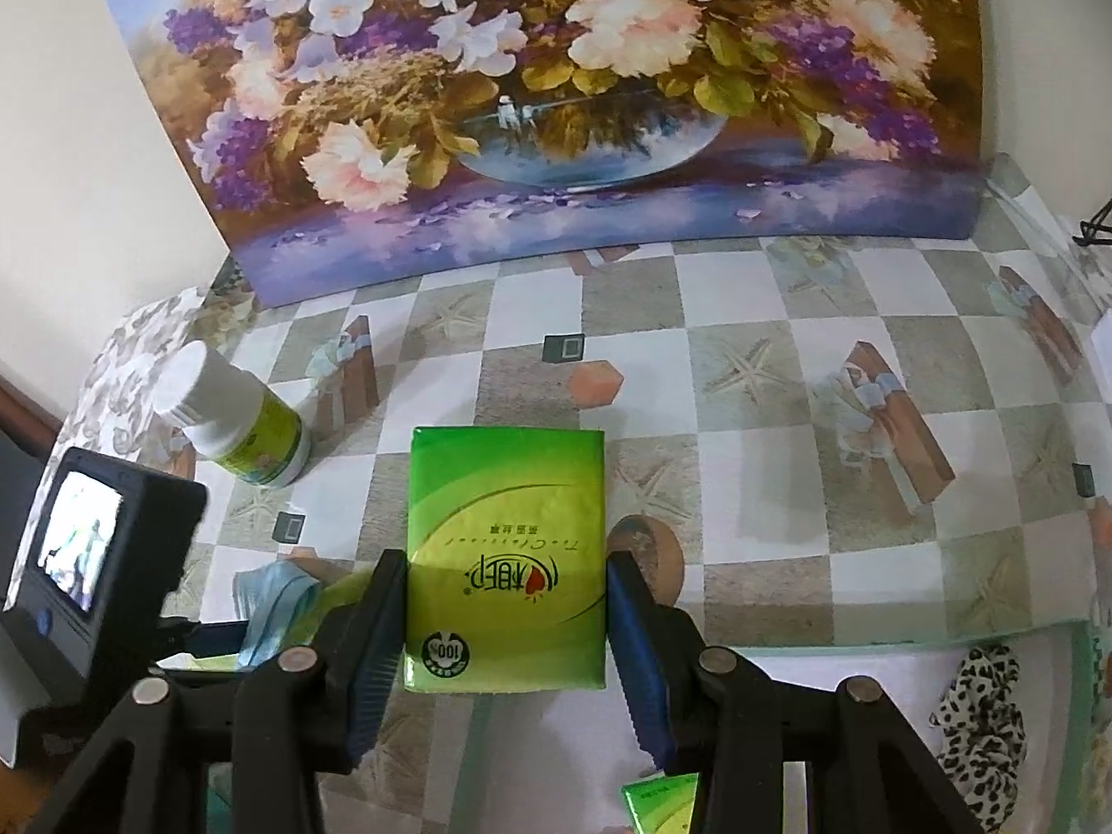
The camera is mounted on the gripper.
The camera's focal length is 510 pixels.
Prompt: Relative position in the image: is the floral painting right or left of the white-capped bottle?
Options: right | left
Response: right

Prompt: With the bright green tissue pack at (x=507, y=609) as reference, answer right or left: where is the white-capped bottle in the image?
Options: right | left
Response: left

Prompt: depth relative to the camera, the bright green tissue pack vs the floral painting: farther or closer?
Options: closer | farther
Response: closer

